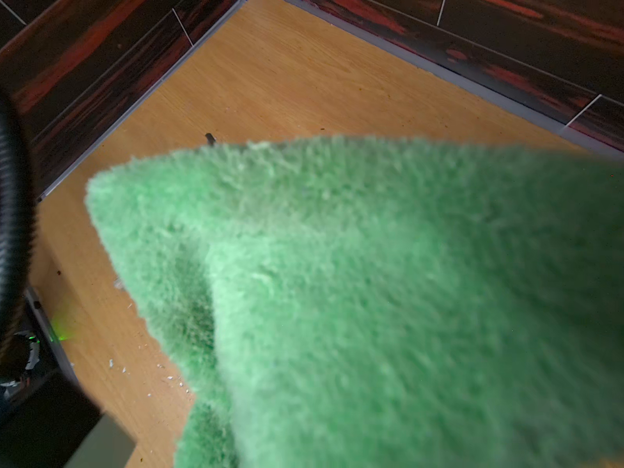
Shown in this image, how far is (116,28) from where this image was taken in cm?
47.9

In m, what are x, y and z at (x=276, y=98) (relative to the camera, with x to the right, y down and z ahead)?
(-0.067, -0.232, 0.475)

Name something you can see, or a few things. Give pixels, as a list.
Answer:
- rag (378, 304)

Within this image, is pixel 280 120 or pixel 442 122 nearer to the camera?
pixel 442 122

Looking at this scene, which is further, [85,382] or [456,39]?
[456,39]

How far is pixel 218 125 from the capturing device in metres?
0.473

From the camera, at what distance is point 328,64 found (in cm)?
48.4

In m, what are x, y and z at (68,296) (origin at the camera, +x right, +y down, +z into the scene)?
(-0.407, 0.098, 0.405)

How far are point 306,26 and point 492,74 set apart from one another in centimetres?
34.4

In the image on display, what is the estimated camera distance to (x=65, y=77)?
462 mm

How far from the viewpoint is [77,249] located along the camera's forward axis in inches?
17.05

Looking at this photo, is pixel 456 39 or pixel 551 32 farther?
pixel 456 39

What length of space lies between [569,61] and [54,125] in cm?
84.6

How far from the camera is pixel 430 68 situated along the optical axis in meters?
0.456

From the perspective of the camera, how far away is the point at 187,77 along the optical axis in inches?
20.59

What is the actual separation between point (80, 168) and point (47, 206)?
3.60 inches

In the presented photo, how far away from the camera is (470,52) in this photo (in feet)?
1.354

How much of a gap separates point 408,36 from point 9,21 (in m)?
0.649
